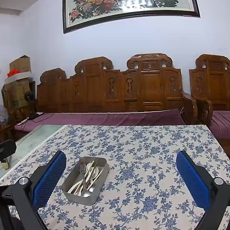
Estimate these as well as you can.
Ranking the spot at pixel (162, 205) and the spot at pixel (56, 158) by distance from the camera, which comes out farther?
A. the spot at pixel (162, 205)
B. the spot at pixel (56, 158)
A
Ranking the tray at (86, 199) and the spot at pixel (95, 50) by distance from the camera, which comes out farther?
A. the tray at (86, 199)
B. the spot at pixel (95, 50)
B
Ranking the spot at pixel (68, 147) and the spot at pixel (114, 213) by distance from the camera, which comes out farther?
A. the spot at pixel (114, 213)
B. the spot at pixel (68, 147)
B
